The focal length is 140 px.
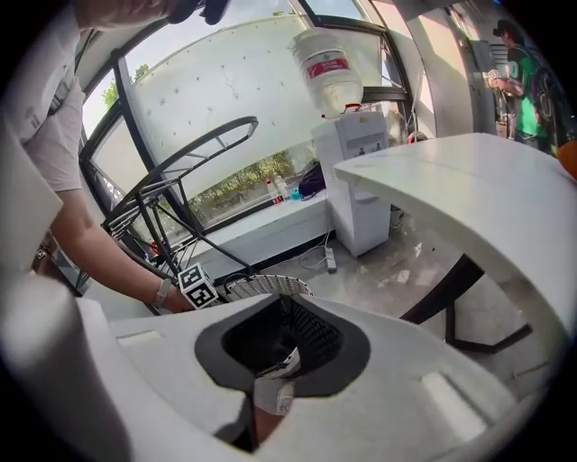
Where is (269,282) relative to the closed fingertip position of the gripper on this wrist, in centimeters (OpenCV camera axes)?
(-6.2, 17.5, 43.4)

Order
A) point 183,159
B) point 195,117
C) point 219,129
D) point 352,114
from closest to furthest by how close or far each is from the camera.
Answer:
point 219,129 < point 352,114 < point 195,117 < point 183,159

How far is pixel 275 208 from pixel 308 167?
20.54 inches

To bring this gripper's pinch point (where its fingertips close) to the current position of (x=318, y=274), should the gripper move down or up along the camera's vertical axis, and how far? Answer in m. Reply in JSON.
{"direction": "down", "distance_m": 0.270}

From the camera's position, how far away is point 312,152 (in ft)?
3.662

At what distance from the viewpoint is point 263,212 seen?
109.3 centimetres

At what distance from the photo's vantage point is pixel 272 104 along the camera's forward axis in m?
0.832

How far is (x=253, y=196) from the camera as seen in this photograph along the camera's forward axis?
1.213m

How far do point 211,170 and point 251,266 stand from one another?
860 millimetres

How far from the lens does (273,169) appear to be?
1.123 meters

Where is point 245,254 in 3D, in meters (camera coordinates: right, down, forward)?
(-0.311, 0.200, 1.019)

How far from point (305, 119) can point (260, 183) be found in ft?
2.189

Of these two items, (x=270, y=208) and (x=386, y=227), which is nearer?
(x=386, y=227)

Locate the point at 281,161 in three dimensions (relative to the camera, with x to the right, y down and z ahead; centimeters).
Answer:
(-3.5, -57.3, 110.6)

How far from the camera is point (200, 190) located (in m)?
1.046

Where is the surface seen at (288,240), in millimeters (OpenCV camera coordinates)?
(17, 94, 1034)

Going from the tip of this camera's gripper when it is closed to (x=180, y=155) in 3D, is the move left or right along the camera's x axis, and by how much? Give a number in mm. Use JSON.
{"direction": "left", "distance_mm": 284}

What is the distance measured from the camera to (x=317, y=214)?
0.975 m

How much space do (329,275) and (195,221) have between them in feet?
4.041

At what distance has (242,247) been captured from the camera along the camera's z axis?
98.3cm

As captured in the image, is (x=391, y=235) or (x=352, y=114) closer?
(x=352, y=114)

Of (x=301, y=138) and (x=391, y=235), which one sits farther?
(x=301, y=138)

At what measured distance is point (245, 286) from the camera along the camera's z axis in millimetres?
558

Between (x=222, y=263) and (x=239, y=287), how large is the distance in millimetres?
558

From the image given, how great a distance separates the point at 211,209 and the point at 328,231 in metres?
1.068

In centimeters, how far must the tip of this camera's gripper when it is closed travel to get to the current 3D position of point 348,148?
64.5

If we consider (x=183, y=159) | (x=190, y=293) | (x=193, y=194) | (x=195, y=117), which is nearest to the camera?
(x=190, y=293)
